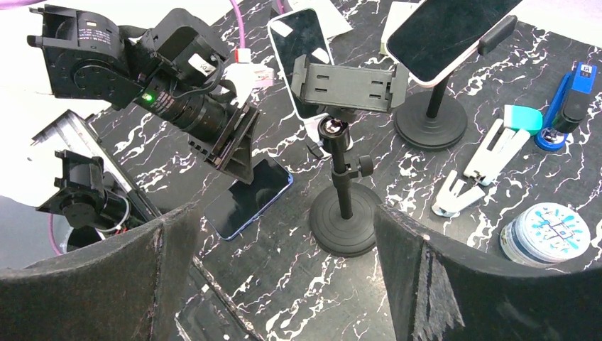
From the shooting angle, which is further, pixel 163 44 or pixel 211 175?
pixel 211 175

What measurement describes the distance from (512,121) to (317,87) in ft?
1.28

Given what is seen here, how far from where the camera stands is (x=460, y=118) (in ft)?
1.58

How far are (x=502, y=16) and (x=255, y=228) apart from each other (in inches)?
15.61

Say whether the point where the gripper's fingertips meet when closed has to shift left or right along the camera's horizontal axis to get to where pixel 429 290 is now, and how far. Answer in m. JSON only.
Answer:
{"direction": "right", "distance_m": 0.044}

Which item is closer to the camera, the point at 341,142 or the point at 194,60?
the point at 341,142

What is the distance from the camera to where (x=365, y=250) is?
0.42m

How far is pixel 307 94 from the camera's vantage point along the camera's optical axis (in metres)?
0.21

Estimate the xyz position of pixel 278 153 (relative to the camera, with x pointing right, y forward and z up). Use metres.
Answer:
(-0.040, 0.533, 0.035)

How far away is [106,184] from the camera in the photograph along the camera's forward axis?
564mm

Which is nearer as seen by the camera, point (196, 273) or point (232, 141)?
point (232, 141)

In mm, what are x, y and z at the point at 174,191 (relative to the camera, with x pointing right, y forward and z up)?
(-223, 537, -31)

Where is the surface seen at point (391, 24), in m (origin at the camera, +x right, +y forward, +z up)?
(0.168, 0.571, 0.278)

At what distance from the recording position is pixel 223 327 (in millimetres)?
424

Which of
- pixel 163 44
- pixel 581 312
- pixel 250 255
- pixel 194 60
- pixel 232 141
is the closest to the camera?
pixel 581 312

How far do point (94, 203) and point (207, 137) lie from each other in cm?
19.8

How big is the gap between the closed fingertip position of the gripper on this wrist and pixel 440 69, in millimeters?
245

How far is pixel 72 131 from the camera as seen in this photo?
0.65 meters

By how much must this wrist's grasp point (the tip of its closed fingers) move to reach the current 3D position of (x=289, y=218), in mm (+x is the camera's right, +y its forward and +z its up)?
(-10, 326, -51)

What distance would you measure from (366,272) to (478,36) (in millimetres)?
306

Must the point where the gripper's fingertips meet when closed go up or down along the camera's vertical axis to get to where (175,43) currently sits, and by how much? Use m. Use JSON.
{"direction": "up", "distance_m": 0.148}

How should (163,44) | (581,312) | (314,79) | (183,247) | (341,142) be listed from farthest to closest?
(163,44)
(341,142)
(314,79)
(183,247)
(581,312)

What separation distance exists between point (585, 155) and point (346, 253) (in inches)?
14.67

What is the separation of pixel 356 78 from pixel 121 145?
1.854ft

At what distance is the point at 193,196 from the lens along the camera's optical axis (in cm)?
52.6

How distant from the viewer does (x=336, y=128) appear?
0.27 metres

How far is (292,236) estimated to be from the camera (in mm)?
462
